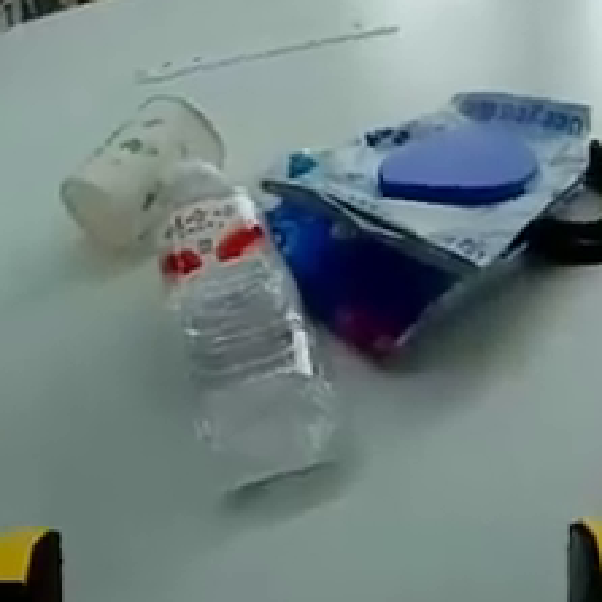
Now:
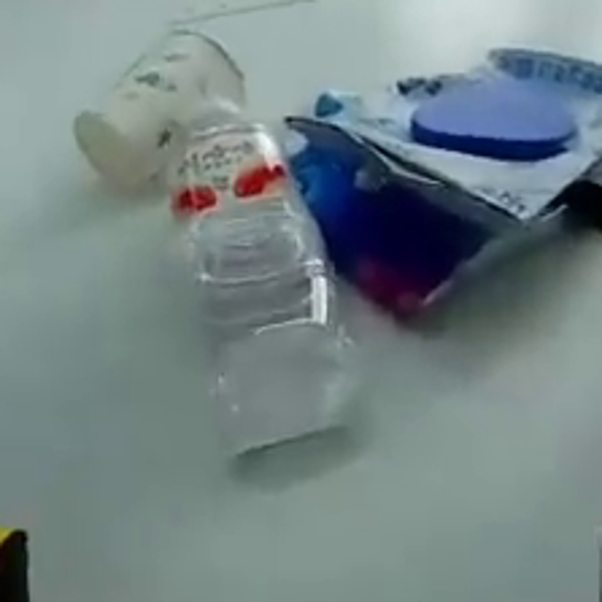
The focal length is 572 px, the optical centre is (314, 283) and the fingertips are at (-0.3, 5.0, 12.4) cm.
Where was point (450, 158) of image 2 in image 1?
[416, 209]
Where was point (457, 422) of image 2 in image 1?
[434, 453]
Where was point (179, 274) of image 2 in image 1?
[167, 327]
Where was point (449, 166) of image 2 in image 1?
[414, 217]
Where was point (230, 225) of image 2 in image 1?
[214, 284]
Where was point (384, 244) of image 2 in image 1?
[359, 290]
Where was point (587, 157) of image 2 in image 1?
[545, 198]
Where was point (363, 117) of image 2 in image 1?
[333, 174]
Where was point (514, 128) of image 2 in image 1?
[477, 173]
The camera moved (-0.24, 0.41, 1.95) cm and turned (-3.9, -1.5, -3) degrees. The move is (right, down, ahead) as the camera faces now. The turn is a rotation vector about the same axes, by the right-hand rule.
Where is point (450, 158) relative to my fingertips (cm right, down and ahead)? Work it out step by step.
In image 1: (416, 209)
Lens distortion: too large to triangulate
Depth by eye: about 22.7 cm
Right of the camera: about 5.6 cm
Down from the camera: about -5.1 cm
Offset = (right, down, depth) - fingertips = (5.6, -5.1, 22.7) - (-0.3, 5.0, 12.4) = (5.9, -10.1, 10.3) cm
Between the fingers? no
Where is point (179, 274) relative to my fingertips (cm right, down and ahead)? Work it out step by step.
In image 1: (167, 327)
Lens distortion: small
Corrected for the turn = (167, 327) rotated by (3.9, 1.5, 3) degrees = (182, 281)
Shift in y = 281 - 274 = 7 px, too small to triangulate
Depth by eye: about 25.6 cm
Right of the camera: about -6.2 cm
Down from the camera: about -0.4 cm
Offset = (right, down, depth) - fingertips = (-6.2, -0.4, 25.6) - (-0.3, 5.0, 12.4) = (-5.9, -5.4, 13.2) cm
Between the fingers? no
